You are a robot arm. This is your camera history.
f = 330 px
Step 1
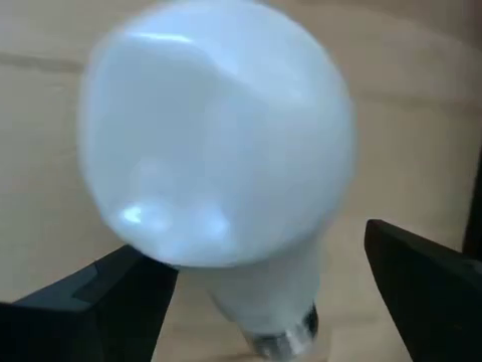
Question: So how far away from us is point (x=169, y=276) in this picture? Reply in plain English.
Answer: From the lens, point (x=169, y=276) is about 9.5 cm away.

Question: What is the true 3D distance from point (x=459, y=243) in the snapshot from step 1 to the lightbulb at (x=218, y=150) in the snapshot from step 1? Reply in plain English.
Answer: Measured in 3D, the distance from point (x=459, y=243) in the snapshot from step 1 to the lightbulb at (x=218, y=150) in the snapshot from step 1 is 14.2 cm.

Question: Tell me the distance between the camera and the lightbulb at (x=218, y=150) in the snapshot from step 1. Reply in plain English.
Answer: Looking through the camera, the lightbulb at (x=218, y=150) in the snapshot from step 1 is about 6.8 cm away.

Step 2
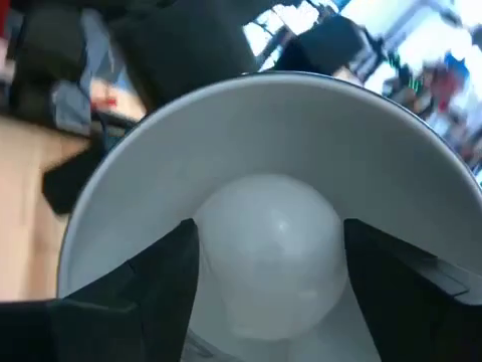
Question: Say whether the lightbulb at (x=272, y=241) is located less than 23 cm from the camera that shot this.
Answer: Yes.

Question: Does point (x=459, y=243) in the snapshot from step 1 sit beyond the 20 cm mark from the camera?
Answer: No.

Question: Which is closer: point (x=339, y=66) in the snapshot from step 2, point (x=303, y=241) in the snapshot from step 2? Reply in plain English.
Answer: The nearer to the camera, of point (x=339, y=66) in the snapshot from step 2 and point (x=303, y=241) in the snapshot from step 2, is point (x=303, y=241) in the snapshot from step 2.

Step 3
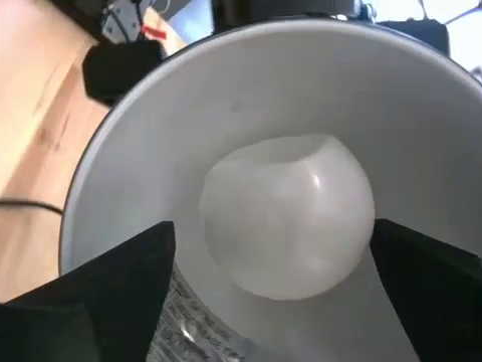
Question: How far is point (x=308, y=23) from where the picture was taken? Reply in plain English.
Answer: From the look of it, point (x=308, y=23) is 8.8 cm from the camera.

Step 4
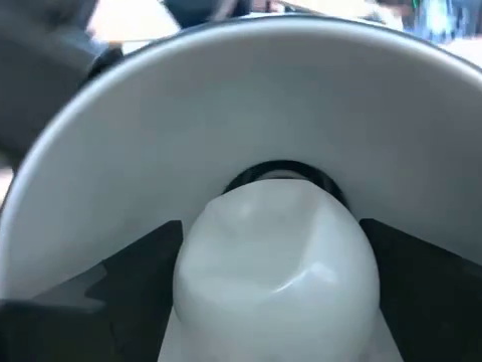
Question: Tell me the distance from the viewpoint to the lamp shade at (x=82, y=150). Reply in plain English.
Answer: The camera sees the lamp shade at (x=82, y=150) at a depth of 8.5 cm.

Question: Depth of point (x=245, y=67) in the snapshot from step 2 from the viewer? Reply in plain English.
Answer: The camera is separated from point (x=245, y=67) in the snapshot from step 2 by 13.3 cm.

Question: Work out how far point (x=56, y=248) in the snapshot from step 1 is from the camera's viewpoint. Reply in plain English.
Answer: The distance from the camera to point (x=56, y=248) in the snapshot from step 1 is 11.0 cm.

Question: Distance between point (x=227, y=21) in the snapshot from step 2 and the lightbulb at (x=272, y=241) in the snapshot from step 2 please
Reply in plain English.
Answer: Between point (x=227, y=21) in the snapshot from step 2 and the lightbulb at (x=272, y=241) in the snapshot from step 2, the distance is 8.6 cm.

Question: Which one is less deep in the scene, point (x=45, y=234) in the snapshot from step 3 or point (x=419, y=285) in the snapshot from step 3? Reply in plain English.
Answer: Weighing point (x=45, y=234) in the snapshot from step 3 against point (x=419, y=285) in the snapshot from step 3 for camera distance, the nearer is point (x=419, y=285) in the snapshot from step 3.

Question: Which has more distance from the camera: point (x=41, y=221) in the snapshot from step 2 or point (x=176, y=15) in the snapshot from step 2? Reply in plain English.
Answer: Between point (x=176, y=15) in the snapshot from step 2 and point (x=41, y=221) in the snapshot from step 2, the greater distance from the camera belongs to point (x=41, y=221) in the snapshot from step 2.

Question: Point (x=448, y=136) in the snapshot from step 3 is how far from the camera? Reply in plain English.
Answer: Point (x=448, y=136) in the snapshot from step 3 lies at roughly 9.7 cm from the camera.

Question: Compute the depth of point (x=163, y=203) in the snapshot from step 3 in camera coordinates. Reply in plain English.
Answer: The range from the camera to point (x=163, y=203) in the snapshot from step 3 is 12.3 cm.

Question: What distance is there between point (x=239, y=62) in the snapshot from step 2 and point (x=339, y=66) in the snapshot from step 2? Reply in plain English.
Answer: From point (x=239, y=62) in the snapshot from step 2 to point (x=339, y=66) in the snapshot from step 2 it is 7.3 cm.

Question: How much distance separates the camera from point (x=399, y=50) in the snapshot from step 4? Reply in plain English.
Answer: The distance from the camera to point (x=399, y=50) in the snapshot from step 4 is 6.2 cm.

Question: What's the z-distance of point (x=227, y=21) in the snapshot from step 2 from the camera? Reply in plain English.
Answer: The camera is separated from point (x=227, y=21) in the snapshot from step 2 by 12.7 cm.

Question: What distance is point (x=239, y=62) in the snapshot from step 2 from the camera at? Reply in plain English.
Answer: The photo places point (x=239, y=62) in the snapshot from step 2 at a depth of 13.2 cm.

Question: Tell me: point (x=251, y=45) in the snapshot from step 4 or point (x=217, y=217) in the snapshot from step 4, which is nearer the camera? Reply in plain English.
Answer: Of point (x=251, y=45) in the snapshot from step 4 and point (x=217, y=217) in the snapshot from step 4, the camera is closer to point (x=251, y=45) in the snapshot from step 4.

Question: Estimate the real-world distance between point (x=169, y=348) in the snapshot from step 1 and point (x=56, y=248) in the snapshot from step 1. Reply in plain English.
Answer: Between point (x=169, y=348) in the snapshot from step 1 and point (x=56, y=248) in the snapshot from step 1, the distance is 5.6 cm.

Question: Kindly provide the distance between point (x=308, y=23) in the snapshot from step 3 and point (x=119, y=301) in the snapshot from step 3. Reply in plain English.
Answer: The estimated distance from point (x=119, y=301) in the snapshot from step 3 to point (x=308, y=23) in the snapshot from step 3 is 8.4 cm.

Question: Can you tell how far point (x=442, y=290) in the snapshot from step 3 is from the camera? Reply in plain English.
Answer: The camera is separated from point (x=442, y=290) in the snapshot from step 3 by 7.1 cm.

